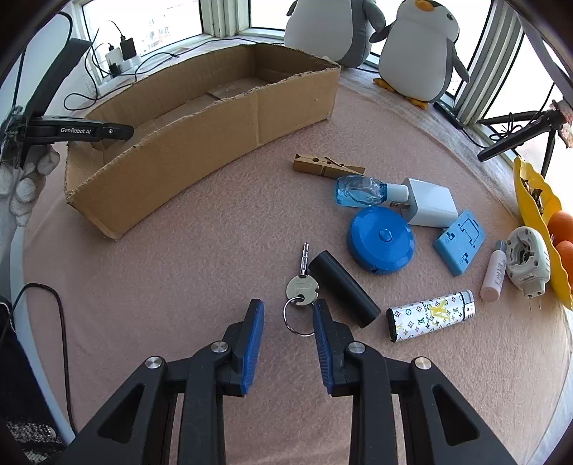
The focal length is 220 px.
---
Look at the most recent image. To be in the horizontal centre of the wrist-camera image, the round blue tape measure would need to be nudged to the left.
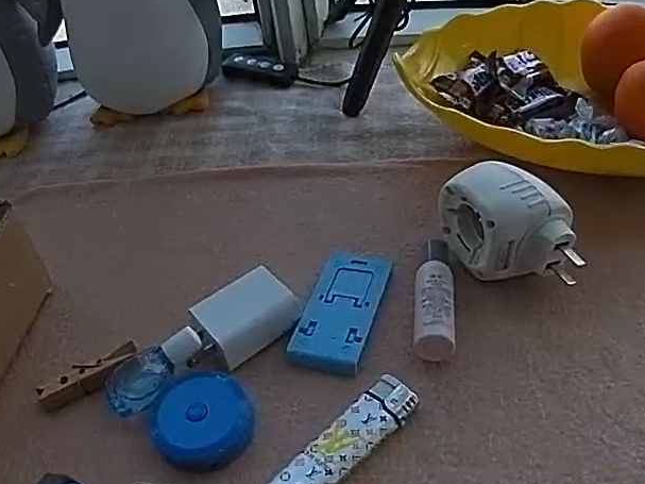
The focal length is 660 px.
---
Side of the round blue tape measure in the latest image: left.
